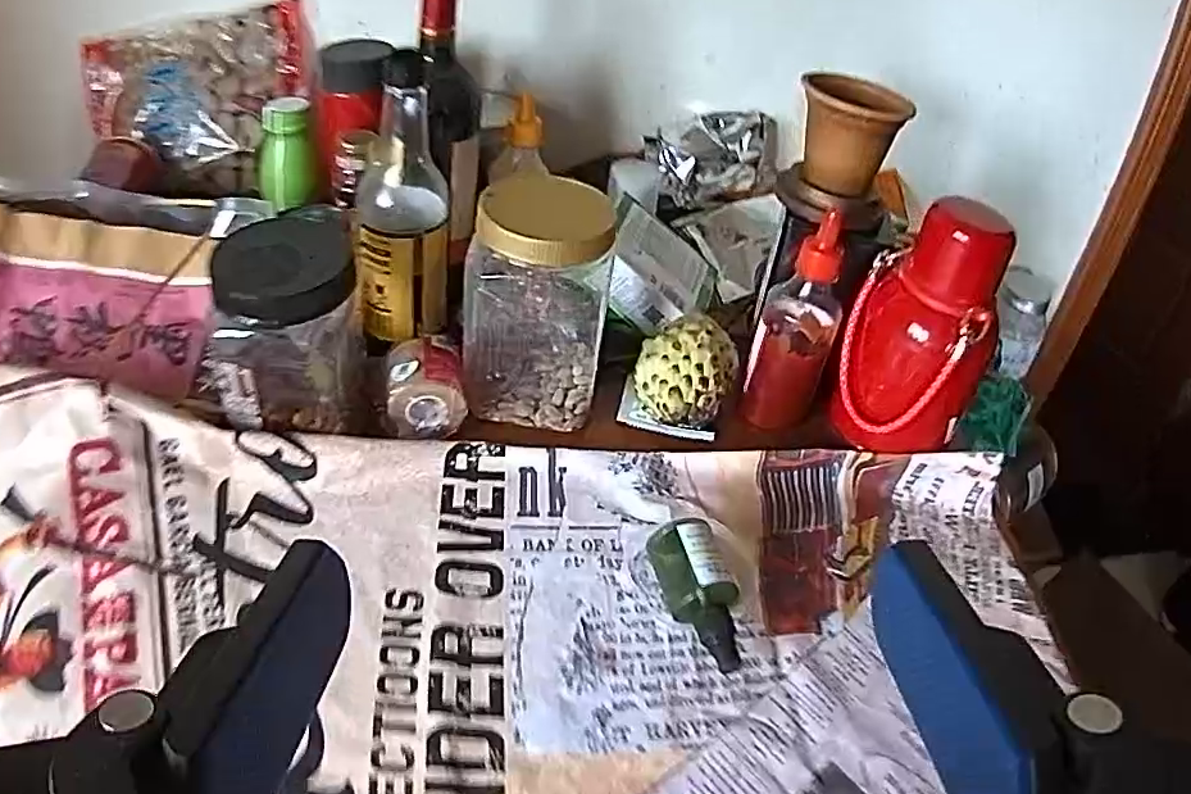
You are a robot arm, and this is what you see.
Q: If you guide a person facing the camera toward the bottle near column 804, row 313 by clock directions, with 12 straight ahead, is it closer to 9 o'clock or 3 o'clock?
A: 9 o'clock
Q: Suppose a toy car drives from the bottle near column 804, row 313 straight to the photo's left side. Does it have to cross the middle of the photo?
A: yes
